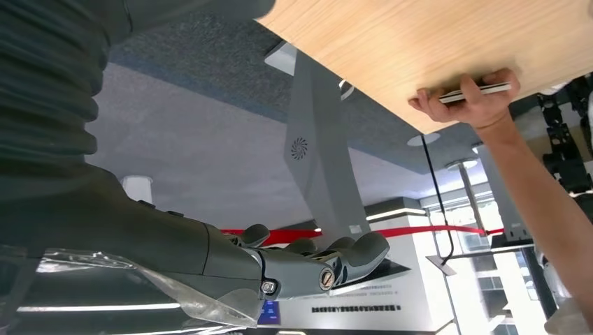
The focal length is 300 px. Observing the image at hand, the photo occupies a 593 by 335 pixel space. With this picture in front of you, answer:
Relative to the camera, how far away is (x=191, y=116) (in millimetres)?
1816

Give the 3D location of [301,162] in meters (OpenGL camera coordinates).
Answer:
(0.020, 0.031, -1.180)

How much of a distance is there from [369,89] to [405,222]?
550.3cm

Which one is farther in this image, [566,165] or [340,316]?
[340,316]

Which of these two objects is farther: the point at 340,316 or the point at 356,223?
the point at 340,316

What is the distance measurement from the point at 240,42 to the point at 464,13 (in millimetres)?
1173

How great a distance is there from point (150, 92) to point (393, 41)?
4.995ft

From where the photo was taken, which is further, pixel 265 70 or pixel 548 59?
pixel 265 70

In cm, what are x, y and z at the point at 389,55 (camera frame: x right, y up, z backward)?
(11.0, 13.6, -35.3)

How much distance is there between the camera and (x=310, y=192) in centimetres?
112.0

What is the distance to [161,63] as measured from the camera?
138.2cm

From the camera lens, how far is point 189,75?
1.481 m

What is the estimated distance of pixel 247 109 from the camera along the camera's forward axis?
1.841 metres

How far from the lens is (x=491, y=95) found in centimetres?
40.5

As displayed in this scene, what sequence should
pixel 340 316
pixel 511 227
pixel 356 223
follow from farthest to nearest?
pixel 340 316 > pixel 511 227 > pixel 356 223

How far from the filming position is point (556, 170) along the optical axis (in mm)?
1601

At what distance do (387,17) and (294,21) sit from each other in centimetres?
9.4

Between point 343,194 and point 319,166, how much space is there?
139 millimetres

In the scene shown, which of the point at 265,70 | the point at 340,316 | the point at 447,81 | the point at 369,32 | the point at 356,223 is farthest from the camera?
the point at 340,316

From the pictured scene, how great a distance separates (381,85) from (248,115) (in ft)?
5.178

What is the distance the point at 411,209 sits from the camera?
17.882 ft

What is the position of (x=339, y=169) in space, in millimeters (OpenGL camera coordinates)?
(168, 3, -1165)

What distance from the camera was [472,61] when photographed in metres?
0.388
